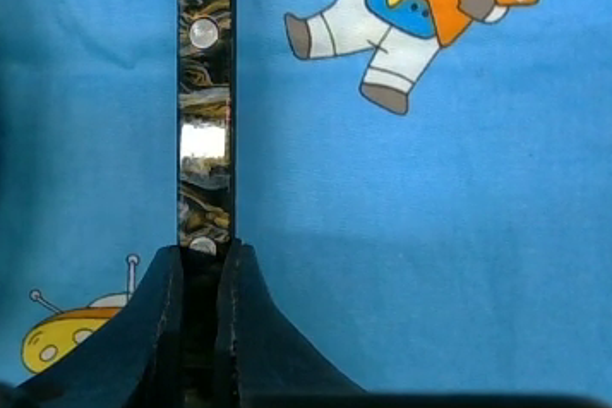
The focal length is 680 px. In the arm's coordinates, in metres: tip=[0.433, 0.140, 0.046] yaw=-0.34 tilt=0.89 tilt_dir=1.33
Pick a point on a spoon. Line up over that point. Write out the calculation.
Spoon: pixel (204, 16)
Spot straight below the gripper: (211, 262)
Offset right in the image ~ 0.000 m
Offset up in the image ~ 0.053 m
Image right, in the arm's axes = (cos(yaw), sin(yaw)) = (cos(-0.34), sin(-0.34)) = (0.943, -0.333)
Image up, in the arm's axes = (-sin(yaw), cos(yaw)) = (0.333, 0.943)
Move = offset right * image right + offset up * image up = 0.000 * (0.943, -0.333) + 0.053 * (0.333, 0.943) = (0.018, 0.050) m
Goal = tip + move = (0.433, 0.140) + (0.018, 0.050) = (0.451, 0.190) m
Length of the move = sqrt(0.018**2 + 0.050**2) = 0.053 m
Already lined up (within 0.02 m)? 0.053 >= 0.02, so no
